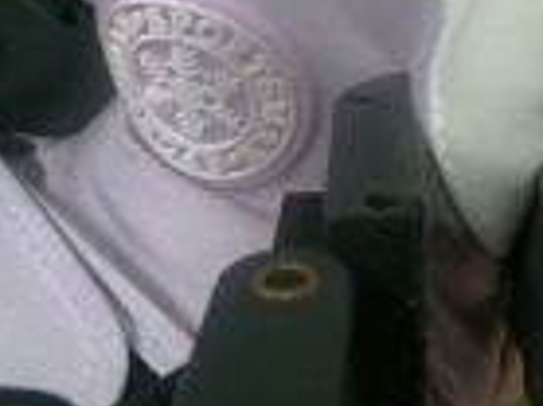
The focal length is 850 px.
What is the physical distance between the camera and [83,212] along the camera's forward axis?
104 millimetres

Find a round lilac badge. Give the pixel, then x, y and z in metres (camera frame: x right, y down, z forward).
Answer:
(201, 87), at (-0.008, -0.013, 0.096)

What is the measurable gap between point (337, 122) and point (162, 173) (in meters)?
0.02

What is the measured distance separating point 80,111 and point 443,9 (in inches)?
1.75

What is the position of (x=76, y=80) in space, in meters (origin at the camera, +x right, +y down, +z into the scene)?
(-0.022, -0.014, 0.101)

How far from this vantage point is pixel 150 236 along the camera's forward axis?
0.338ft

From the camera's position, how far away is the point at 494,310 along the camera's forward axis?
0.10 meters

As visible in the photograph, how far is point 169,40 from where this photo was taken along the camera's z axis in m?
0.10

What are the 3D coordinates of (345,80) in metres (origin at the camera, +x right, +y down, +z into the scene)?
(0.009, -0.014, 0.096)

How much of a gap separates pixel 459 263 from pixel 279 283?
0.104ft

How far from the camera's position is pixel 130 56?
0.317 ft

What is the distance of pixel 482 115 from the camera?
0.09m

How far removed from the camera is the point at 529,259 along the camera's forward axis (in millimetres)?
88

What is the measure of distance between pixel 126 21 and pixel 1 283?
32 millimetres

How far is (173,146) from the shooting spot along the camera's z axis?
98 mm
